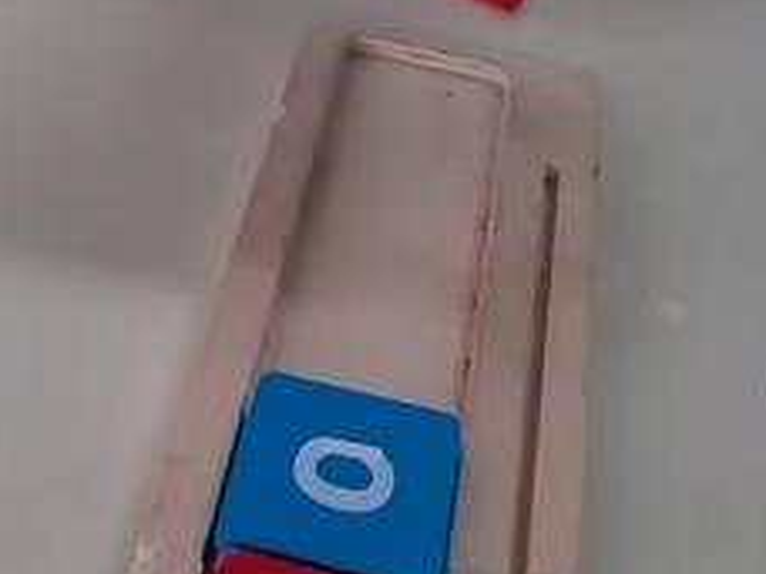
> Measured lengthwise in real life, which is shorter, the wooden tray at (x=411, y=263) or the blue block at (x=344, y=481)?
blue block
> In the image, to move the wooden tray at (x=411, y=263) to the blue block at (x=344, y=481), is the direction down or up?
down
